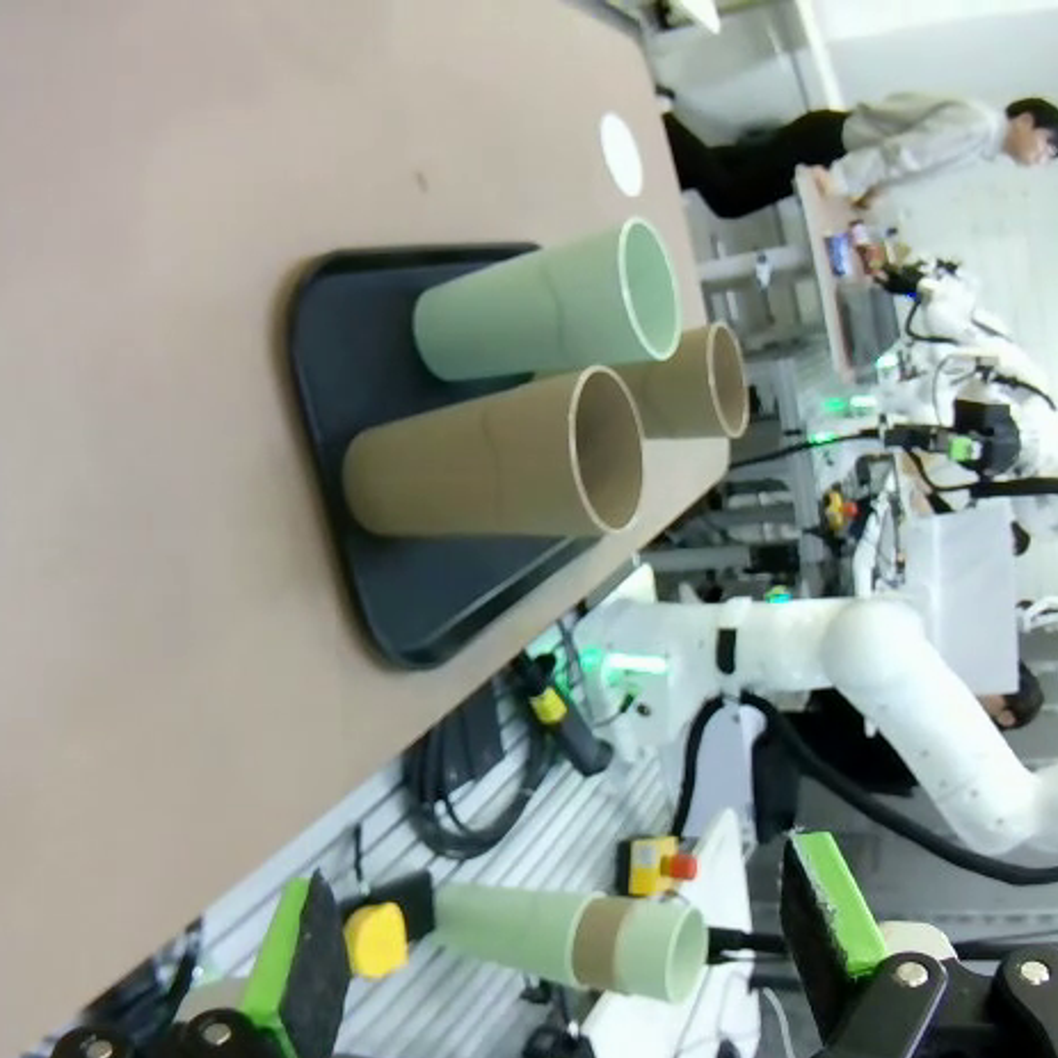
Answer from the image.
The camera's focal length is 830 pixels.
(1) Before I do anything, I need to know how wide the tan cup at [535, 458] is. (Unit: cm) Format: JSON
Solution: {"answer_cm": 7.0}
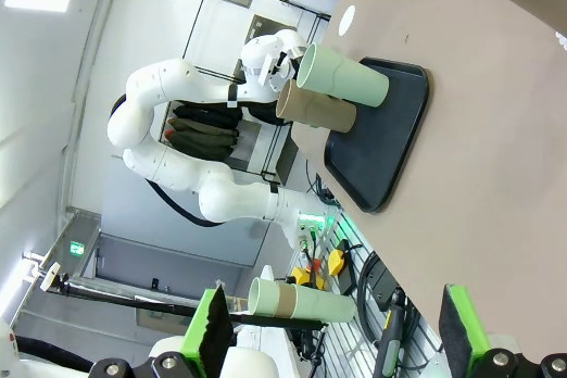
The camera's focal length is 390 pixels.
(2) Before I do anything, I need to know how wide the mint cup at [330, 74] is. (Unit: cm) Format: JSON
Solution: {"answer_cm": 7.4}
